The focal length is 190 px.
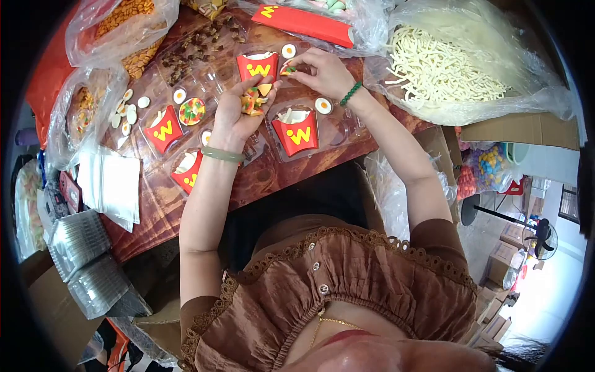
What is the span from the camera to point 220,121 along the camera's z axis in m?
0.240

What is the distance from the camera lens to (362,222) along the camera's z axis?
0.553m

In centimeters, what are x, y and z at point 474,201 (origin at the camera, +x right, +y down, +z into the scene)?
(201.1, 13.0, 153.2)

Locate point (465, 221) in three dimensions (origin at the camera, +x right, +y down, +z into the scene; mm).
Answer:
(1852, 356, 1545)

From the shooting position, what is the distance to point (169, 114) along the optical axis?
11.16 inches

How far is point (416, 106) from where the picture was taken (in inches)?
14.98

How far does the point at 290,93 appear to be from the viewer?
0.345 metres

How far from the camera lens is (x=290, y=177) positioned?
0.379m

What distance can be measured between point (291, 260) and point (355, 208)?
36.2cm

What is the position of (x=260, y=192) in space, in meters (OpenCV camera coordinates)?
(-0.083, 0.005, 0.375)

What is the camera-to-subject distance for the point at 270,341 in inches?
5.88

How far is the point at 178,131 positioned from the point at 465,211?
7.919 ft

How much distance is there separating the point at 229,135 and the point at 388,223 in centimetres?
58.7

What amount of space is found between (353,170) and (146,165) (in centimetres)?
57.2

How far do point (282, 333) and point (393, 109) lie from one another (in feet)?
1.585

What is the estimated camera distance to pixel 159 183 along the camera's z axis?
1.041 ft

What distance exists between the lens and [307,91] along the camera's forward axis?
13.81 inches

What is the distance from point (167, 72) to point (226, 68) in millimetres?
144
